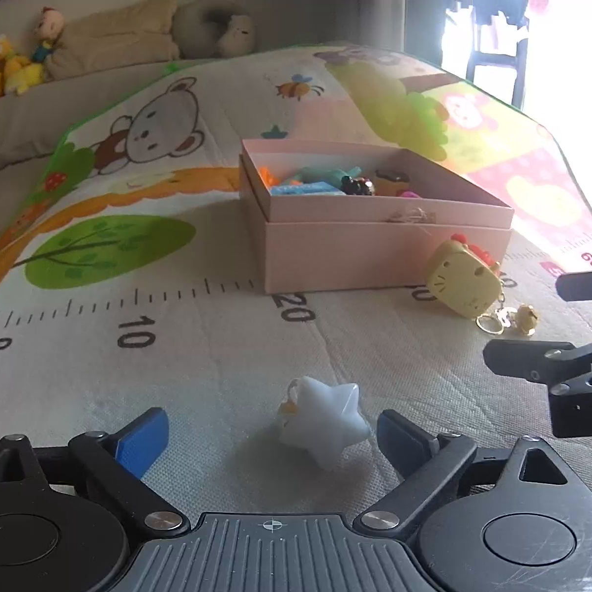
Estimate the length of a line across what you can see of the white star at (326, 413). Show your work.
Real size ≈ 3.2 cm
Opposite edges: (304, 449), (345, 384)
Apparent size = √((345 - 304)² + (449 - 384)²) = 77 px
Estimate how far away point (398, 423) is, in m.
0.122
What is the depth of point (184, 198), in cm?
38.6
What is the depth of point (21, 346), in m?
0.194
